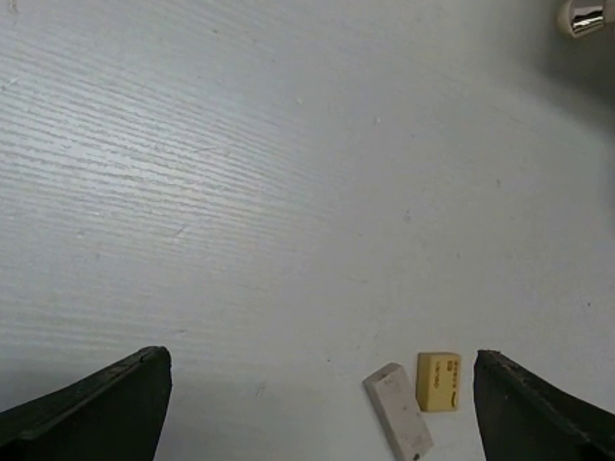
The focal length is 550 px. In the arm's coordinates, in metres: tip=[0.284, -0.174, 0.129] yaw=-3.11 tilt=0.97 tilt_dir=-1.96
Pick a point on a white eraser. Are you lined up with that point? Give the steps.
White eraser: pixel (398, 413)
Going straight down, the gripper lands at: (201, 329)
Offset right in the picture ≈ 0.102 m
Offset up in the picture ≈ -0.049 m
Picture right, in the arm's axes = (cos(yaw), sin(yaw)) = (cos(-3.11), sin(-3.11)) = (-1.000, -0.032)
Picture up, in the arm's axes = (-sin(yaw), cos(yaw)) = (0.032, -1.000)
Move = offset right * picture right + offset up * picture up = 0.102 * (-1.000, -0.032) + (-0.049) * (0.032, -1.000) = (-0.104, 0.046) m
Goal = tip + move = (0.284, -0.174) + (-0.104, 0.046) = (0.180, -0.128) m
Length of the move = sqrt((-0.104)^2 + 0.046^2) = 0.114 m
Lined up (within 0.02 m)? 0.114 >= 0.02, so no
